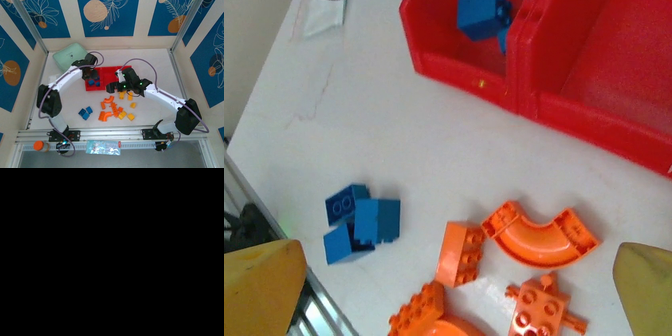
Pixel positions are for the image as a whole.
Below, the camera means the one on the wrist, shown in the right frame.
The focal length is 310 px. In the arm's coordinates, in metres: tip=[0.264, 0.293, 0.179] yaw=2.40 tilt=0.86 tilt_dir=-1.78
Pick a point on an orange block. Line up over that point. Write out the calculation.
Orange block: pixel (461, 252)
Spot straight below the gripper: (567, 238)
Gap right in the picture ≈ -0.078 m
Gap up in the picture ≈ -0.012 m
Picture right, in the arm's axes = (cos(yaw), sin(yaw)) = (cos(2.40), sin(2.40)) = (-0.737, 0.675)
Picture up, in the arm's axes = (-sin(yaw), cos(yaw)) = (-0.675, -0.737)
Move = gap right × picture right + gap up × picture up = -0.078 × (-0.737, 0.675) + (-0.012) × (-0.675, -0.737) = (0.066, -0.044) m
Goal = tip + move = (0.264, 0.293) + (0.066, -0.044) = (0.330, 0.249) m
Distance to move = √(0.066² + (-0.044)²) = 0.079 m
Already lined up (within 0.02 m)? 0.079 ≥ 0.02, so no
